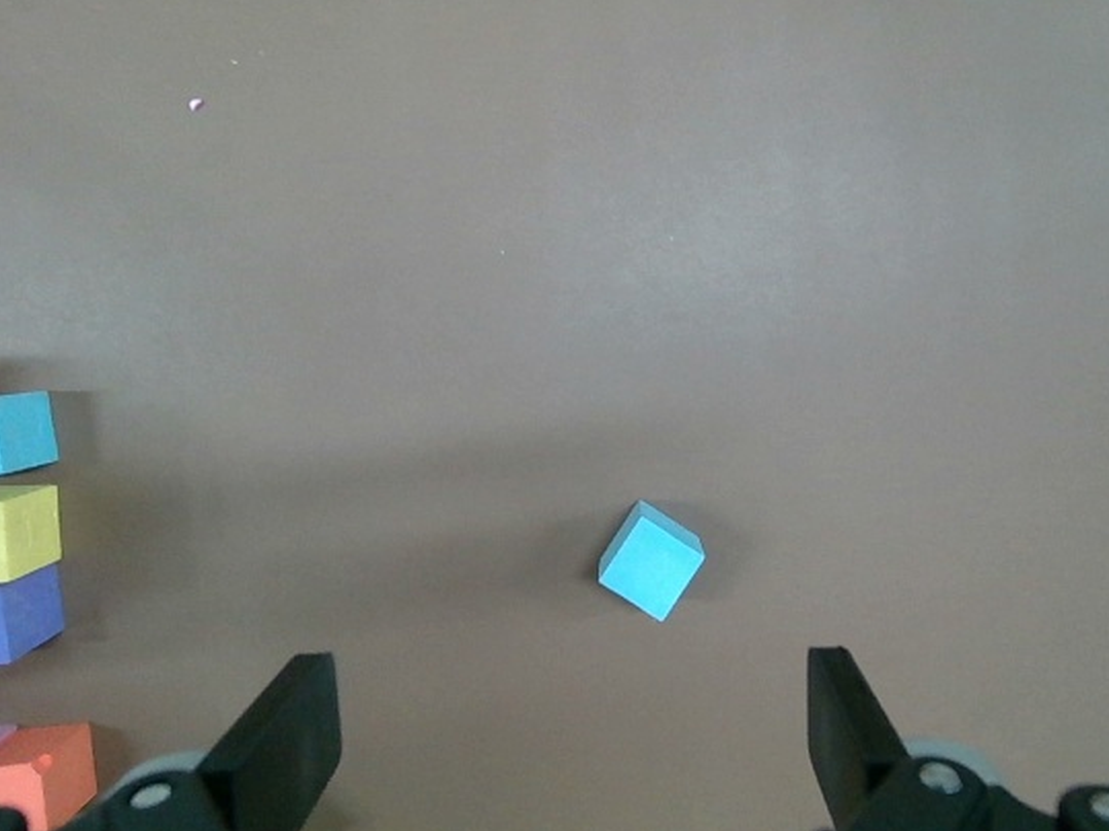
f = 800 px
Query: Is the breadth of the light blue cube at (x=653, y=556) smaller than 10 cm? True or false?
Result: True
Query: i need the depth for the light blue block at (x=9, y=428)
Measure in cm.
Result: About 59.7 cm
